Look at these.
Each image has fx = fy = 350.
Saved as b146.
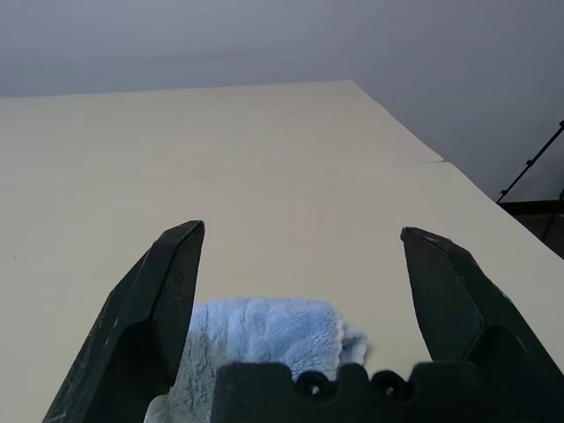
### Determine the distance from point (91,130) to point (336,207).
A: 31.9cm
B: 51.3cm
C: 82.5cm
B

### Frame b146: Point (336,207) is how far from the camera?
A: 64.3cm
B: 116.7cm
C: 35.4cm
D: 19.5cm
C

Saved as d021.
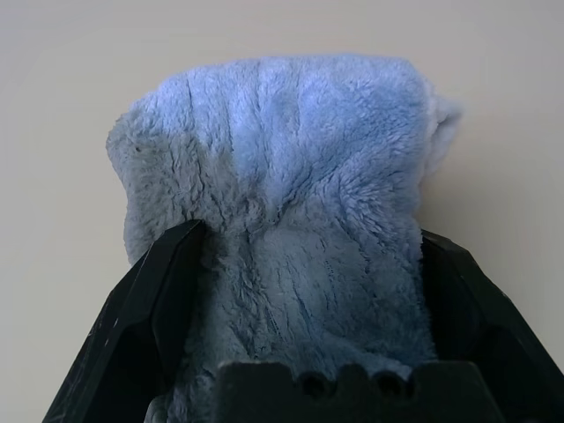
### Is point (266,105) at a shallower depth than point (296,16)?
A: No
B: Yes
B

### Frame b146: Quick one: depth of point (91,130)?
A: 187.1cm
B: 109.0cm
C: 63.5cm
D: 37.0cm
C

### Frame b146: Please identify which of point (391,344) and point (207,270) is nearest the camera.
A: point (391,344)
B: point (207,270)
A

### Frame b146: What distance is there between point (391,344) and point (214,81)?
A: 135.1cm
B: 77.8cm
B

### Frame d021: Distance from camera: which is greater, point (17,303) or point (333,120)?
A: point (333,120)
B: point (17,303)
B

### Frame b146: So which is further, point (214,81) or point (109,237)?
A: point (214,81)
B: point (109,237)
A

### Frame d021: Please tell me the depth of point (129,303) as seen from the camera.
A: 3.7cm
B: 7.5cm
B

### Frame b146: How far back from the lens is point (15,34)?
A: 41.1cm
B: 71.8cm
B

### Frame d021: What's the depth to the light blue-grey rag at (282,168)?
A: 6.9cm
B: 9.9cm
B

